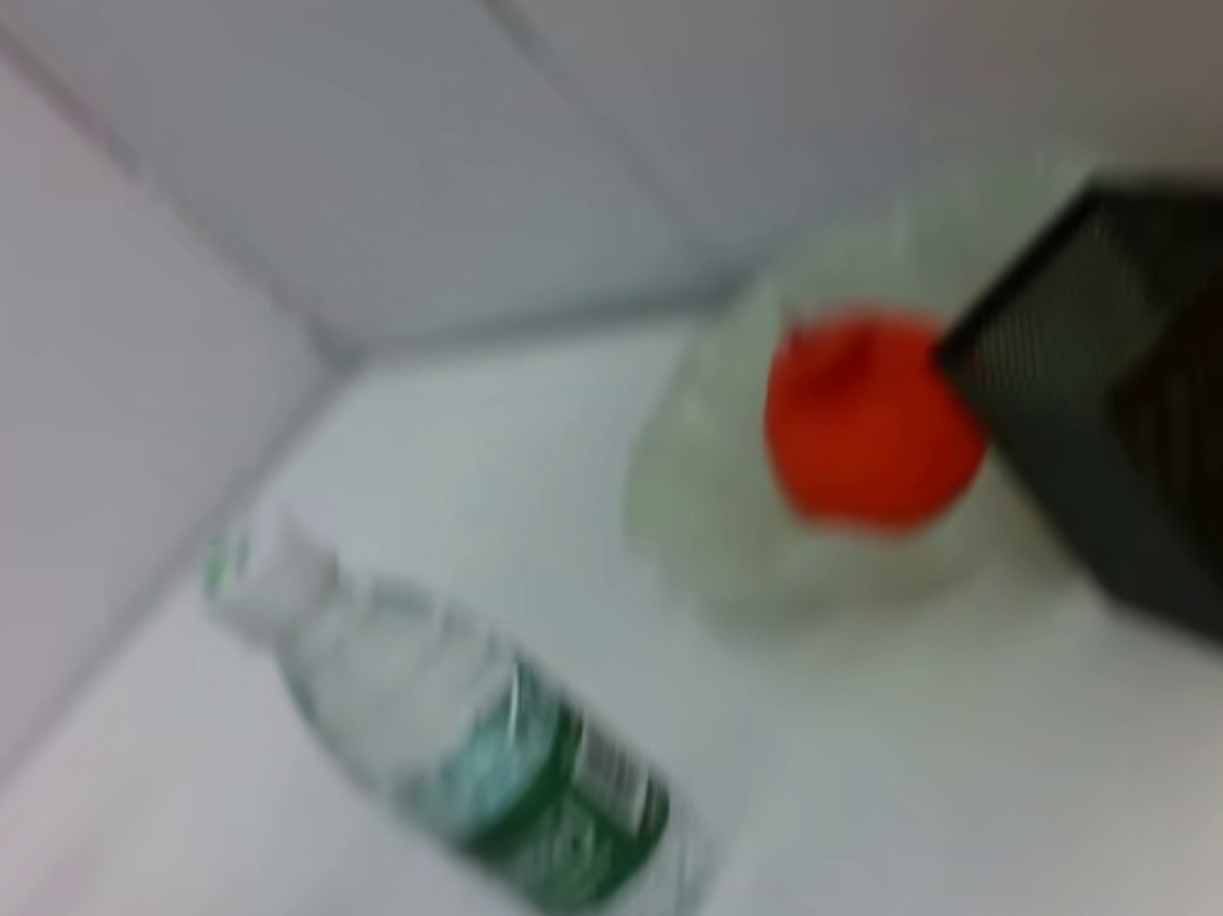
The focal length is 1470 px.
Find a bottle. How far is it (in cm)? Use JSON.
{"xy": [417, 695], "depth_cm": 39.7}
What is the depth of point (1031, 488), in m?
0.400
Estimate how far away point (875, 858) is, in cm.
42.7
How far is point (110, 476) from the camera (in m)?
0.929
